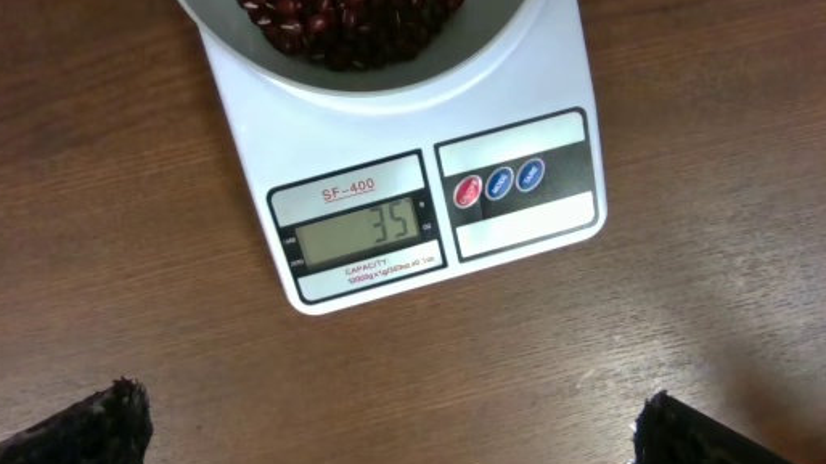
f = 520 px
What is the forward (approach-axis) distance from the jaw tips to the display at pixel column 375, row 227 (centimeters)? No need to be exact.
14
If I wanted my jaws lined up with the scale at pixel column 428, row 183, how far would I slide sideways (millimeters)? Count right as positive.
+12
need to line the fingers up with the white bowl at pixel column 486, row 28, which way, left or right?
right
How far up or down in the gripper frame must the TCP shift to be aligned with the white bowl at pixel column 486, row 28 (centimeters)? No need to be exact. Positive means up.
+6
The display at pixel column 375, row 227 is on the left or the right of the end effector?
left
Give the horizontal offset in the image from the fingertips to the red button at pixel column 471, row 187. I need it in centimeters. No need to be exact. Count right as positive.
+3
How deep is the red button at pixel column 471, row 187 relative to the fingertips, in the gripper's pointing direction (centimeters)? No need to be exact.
14
